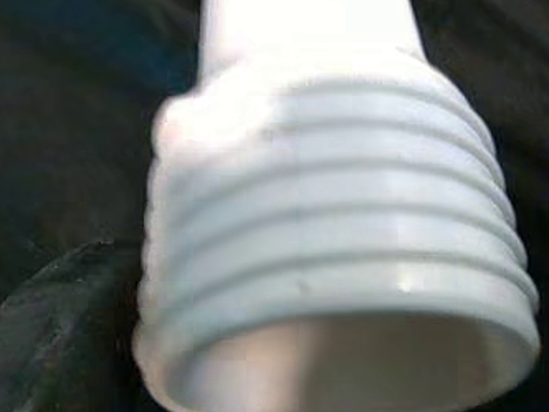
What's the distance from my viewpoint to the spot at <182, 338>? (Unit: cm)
7.0 cm or so.
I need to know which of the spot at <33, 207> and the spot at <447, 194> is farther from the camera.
The spot at <33, 207> is deeper.
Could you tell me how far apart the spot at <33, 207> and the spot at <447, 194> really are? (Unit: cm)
roughly 7.9 cm
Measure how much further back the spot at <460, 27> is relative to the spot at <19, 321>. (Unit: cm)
About 6.0 cm further away.
